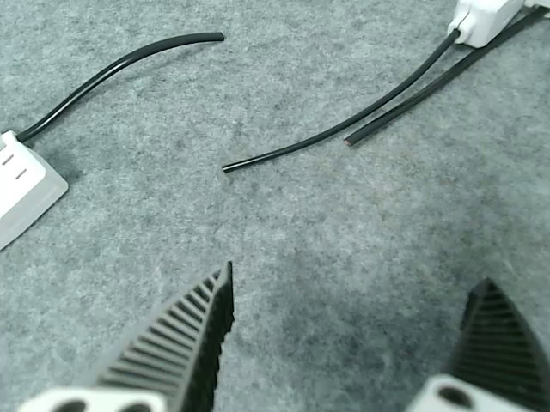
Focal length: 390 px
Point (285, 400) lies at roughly 14.9 cm from the camera.
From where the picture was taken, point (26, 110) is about 22.6 cm away.
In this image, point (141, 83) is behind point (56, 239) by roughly 3.1 cm.
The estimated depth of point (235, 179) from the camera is 18.9 cm.
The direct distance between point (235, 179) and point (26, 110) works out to 13.8 cm.
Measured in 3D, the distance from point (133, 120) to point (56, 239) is 7.3 cm.
